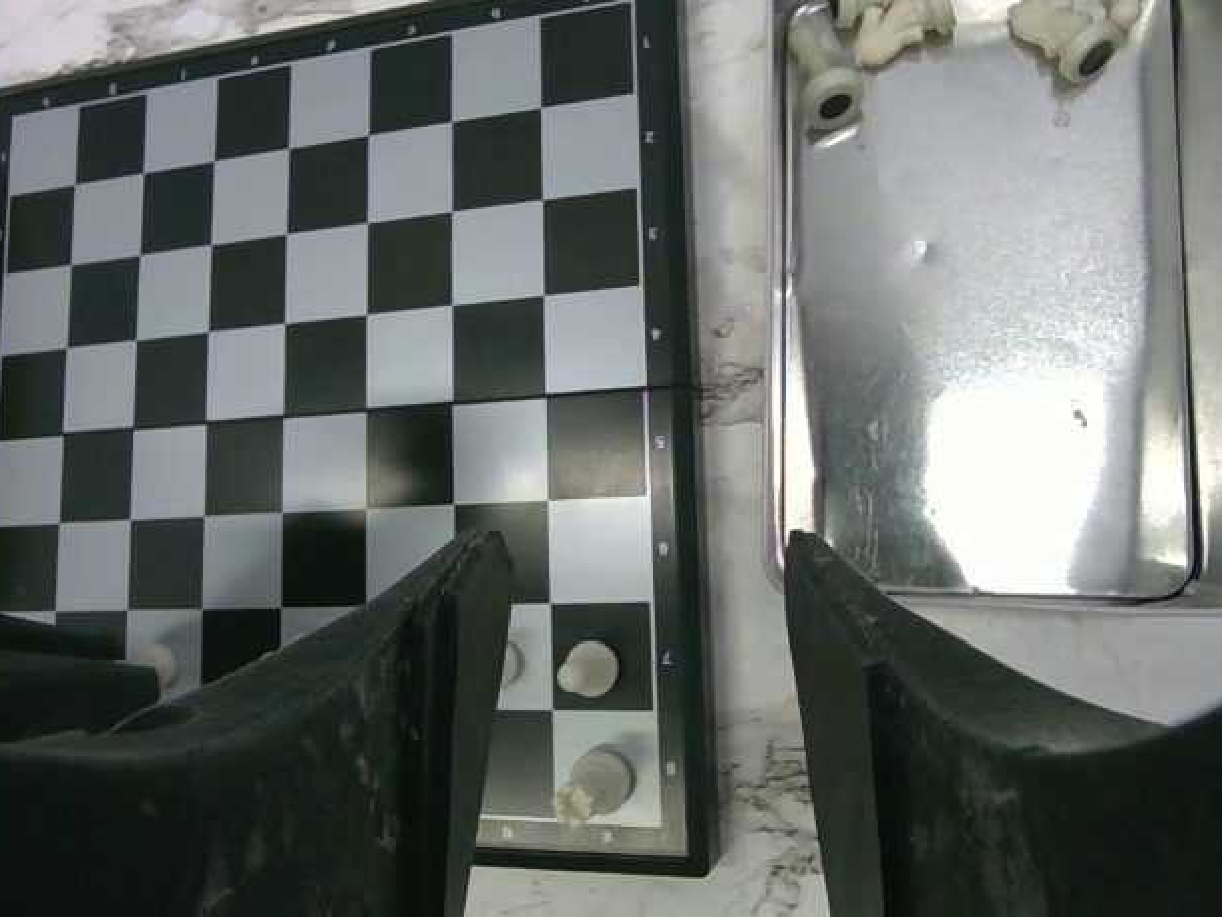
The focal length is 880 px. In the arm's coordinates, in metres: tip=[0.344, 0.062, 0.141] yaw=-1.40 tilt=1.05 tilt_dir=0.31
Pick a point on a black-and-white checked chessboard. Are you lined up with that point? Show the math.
Black-and-white checked chessboard: at (340, 354)
Spot straight below the gripper: (756, 565)
Error right in the image ≈ -0.136 m
Error up in the image ≈ 0.071 m
Image right, in the arm's axes = (cos(yaw), sin(yaw)) = (cos(-1.40), sin(-1.40)) = (0.170, -0.985)
Image up, in the arm's axes = (-sin(yaw), cos(yaw)) = (0.985, 0.170)
Move = error right × image right + error up × image up = -0.136 × (0.170, -0.985) + 0.071 × (0.985, 0.170) = (0.047, 0.146) m
New position = tip + move = (0.344, 0.062) + (0.047, 0.146) = (0.391, 0.208) m
Distance to move = √(0.047² + 0.146²) = 0.153 m
Lined up (within 0.02 m)? 0.153 ≥ 0.02, so no
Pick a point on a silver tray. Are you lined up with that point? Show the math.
Silver tray: at (1015, 322)
Spot straight below the gripper: (756, 565)
Error right in the image ≈ 0.079 m
Error up in the image ≈ 0.070 m
Image right, in the arm's axes = (cos(yaw), sin(yaw)) = (cos(-1.40), sin(-1.40)) = (0.170, -0.985)
Image up, in the arm's axes = (-sin(yaw), cos(yaw)) = (0.985, 0.170)
Move = error right × image right + error up × image up = 0.079 × (0.170, -0.985) + 0.070 × (0.985, 0.170) = (0.082, -0.066) m
New position = tip + move = (0.344, 0.062) + (0.082, -0.066) = (0.426, -0.004) m
Distance to move = √(0.082² + (-0.066)²) = 0.105 m
Lined up (within 0.02 m)? 0.105 ≥ 0.02, so no
